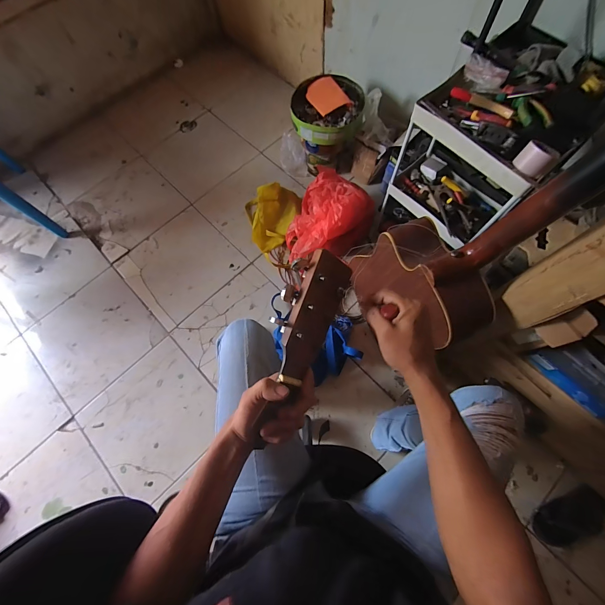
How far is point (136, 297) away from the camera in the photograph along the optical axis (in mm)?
1137

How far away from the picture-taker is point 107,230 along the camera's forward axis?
1.25 m

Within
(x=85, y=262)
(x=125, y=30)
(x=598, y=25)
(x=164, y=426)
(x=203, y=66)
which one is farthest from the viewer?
(x=203, y=66)

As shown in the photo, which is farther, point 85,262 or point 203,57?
point 203,57

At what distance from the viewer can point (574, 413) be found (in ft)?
2.27

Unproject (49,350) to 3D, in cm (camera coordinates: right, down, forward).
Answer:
(-90.5, 17.3, 107.1)

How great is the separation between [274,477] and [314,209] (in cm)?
79.4

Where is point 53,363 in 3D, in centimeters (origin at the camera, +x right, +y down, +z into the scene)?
(-87.7, 21.6, 105.4)

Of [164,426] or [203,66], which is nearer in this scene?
[164,426]

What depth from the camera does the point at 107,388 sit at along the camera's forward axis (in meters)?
1.03

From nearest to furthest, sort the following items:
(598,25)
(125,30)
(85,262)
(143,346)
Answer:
(598,25)
(143,346)
(85,262)
(125,30)

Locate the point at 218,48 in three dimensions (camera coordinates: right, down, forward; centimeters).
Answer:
(-44.9, -135.4, 159.7)

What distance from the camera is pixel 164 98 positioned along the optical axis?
4.818 ft

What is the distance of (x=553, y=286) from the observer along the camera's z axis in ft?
1.61

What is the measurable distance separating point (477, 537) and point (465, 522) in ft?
0.05

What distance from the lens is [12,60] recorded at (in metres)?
1.17

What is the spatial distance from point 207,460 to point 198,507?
0.166 feet

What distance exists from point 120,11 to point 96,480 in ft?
6.06

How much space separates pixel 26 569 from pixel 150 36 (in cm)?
196.2

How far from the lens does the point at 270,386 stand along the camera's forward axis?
0.37 metres

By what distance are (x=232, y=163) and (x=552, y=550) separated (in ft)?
5.66

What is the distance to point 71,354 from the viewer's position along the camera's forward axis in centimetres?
105.9

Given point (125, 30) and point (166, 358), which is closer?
point (166, 358)
